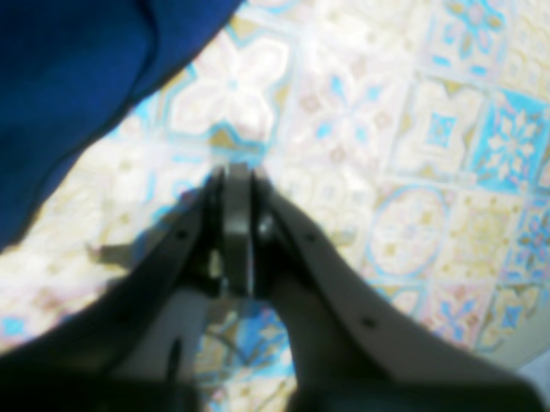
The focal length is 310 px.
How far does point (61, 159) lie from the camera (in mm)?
163

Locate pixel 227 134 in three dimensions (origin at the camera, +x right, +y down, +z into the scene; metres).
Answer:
(-0.031, -0.047, 0.201)

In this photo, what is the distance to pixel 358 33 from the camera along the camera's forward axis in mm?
222

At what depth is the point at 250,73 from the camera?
0.198m

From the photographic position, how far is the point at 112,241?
187mm

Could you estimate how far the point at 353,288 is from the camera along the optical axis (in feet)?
0.219

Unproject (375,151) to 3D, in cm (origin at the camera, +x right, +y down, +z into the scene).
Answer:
(7.7, -4.2, 25.2)

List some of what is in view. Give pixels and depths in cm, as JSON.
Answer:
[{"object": "T-shirt", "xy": [2, 103], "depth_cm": 14.2}]

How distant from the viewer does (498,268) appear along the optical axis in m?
0.350

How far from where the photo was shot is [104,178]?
6.97 inches

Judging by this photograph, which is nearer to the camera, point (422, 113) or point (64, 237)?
point (64, 237)

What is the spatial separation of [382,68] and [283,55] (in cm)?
7.9

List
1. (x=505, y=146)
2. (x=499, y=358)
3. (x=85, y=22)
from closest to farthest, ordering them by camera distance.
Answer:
1. (x=85, y=22)
2. (x=505, y=146)
3. (x=499, y=358)

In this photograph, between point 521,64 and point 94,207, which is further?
point 521,64

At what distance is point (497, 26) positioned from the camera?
0.270 metres

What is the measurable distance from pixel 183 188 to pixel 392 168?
167mm

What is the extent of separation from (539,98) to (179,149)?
1.087 feet

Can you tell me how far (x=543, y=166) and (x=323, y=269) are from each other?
1.225 feet
